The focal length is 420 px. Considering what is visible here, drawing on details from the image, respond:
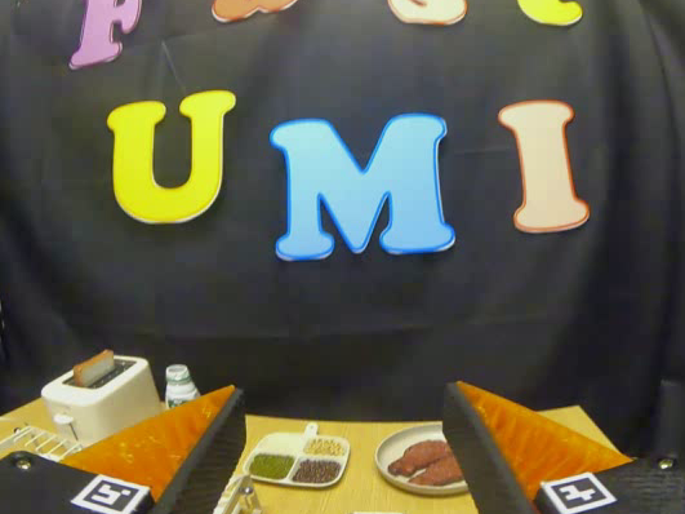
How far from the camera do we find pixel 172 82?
803 mm

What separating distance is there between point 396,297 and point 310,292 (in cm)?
16.8

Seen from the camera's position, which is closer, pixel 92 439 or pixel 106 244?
pixel 92 439

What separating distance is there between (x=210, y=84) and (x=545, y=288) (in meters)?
0.847

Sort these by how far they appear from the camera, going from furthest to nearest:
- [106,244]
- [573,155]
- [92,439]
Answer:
1. [106,244]
2. [573,155]
3. [92,439]

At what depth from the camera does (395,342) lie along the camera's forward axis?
2.681 ft

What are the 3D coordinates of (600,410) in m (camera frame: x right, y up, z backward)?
(0.585, -0.417, -0.783)

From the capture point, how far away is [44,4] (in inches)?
31.22

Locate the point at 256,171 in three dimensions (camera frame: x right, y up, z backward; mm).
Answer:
(-172, 192, -806)

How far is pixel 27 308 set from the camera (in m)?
0.848

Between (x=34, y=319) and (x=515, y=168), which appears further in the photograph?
(x=34, y=319)

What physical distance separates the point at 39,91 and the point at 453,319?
119.0cm

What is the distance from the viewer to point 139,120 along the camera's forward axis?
0.810m

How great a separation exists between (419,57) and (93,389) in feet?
3.005

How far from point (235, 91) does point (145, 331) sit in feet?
2.035

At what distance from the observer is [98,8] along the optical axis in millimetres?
792

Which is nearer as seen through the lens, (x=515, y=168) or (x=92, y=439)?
(x=92, y=439)

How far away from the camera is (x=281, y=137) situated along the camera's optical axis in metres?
0.798

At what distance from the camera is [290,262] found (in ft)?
2.682

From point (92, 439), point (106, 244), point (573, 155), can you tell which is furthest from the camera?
point (106, 244)

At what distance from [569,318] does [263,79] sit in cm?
84.8

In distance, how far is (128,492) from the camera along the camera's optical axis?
0.068 metres

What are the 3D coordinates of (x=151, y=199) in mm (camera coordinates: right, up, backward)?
(-404, 133, -822)
